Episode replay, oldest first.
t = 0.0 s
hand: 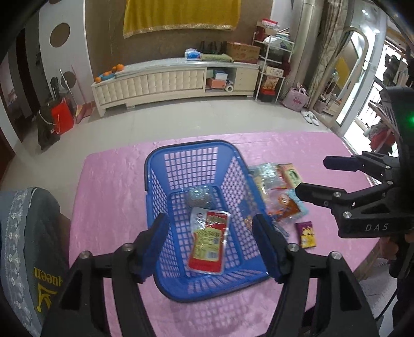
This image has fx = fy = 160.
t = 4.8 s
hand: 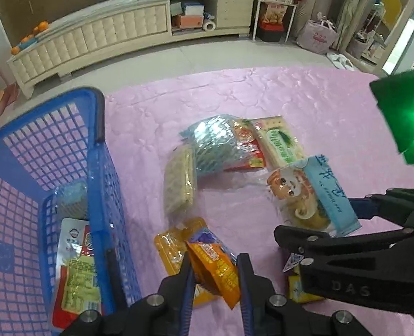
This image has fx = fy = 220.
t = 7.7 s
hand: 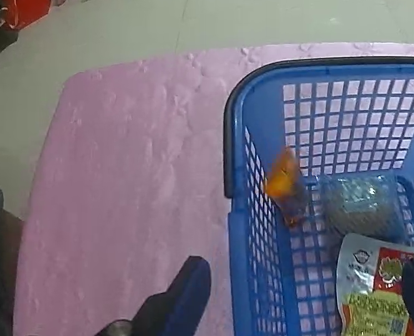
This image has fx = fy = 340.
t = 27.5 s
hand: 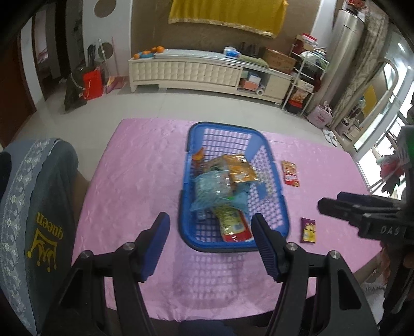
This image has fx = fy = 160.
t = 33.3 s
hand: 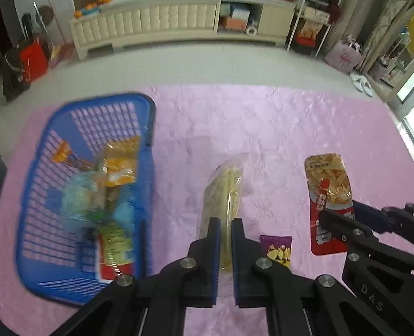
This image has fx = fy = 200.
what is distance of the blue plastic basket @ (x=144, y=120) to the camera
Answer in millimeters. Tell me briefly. That's 234 mm.
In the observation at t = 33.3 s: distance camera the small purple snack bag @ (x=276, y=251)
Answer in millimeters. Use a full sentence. The camera is 271 mm from the small purple snack bag @ (x=276, y=251).
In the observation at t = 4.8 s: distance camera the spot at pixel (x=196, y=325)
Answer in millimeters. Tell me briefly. The camera is 178 mm from the spot at pixel (x=196, y=325).
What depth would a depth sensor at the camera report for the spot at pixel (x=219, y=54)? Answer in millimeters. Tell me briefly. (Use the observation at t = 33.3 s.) Its depth is about 1267 mm.
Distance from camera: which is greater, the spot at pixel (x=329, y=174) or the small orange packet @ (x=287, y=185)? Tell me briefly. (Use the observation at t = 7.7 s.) The spot at pixel (x=329, y=174), by depth.
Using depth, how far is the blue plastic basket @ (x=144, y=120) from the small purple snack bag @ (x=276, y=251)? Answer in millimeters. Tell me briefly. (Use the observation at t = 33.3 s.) ~255 mm
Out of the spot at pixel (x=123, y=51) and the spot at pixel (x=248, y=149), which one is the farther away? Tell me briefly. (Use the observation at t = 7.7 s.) That's the spot at pixel (x=123, y=51).
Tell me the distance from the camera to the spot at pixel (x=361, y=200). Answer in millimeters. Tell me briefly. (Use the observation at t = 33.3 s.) Estimated at 320 mm.
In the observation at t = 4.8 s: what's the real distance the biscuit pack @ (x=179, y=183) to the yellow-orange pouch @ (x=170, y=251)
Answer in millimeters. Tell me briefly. My estimate is 73 mm.
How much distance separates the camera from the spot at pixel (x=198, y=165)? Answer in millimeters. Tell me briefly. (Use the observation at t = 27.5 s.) It's about 354 mm away.
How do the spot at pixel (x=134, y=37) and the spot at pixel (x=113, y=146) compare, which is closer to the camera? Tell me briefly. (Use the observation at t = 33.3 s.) The spot at pixel (x=113, y=146) is in front.
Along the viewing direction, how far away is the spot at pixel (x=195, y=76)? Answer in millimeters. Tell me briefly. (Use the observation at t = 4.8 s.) I'd say 400 mm.
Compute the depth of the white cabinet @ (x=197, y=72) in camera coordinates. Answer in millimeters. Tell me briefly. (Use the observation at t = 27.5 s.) Somewhere near 1307 mm.
